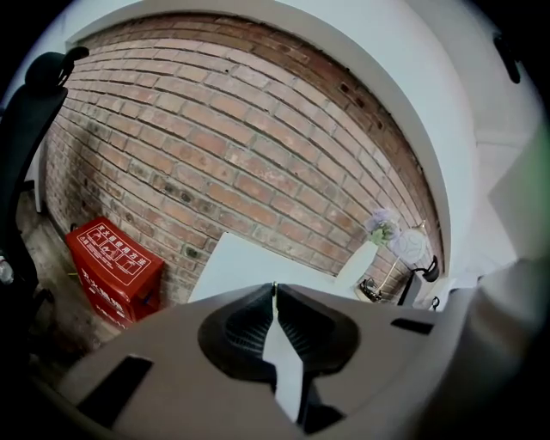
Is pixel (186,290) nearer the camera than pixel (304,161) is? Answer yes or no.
No
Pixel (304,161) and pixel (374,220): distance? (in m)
0.298 metres
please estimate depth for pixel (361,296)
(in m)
0.434 metres
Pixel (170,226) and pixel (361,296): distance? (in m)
0.769 metres
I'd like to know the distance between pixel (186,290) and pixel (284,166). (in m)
0.613 metres
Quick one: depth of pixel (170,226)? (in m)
0.364 metres
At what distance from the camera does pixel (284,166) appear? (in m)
0.363 metres
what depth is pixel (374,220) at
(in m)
0.370 metres
